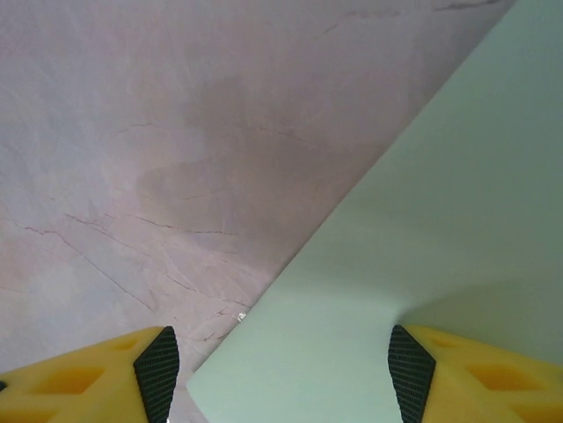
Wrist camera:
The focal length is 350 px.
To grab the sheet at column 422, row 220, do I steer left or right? right
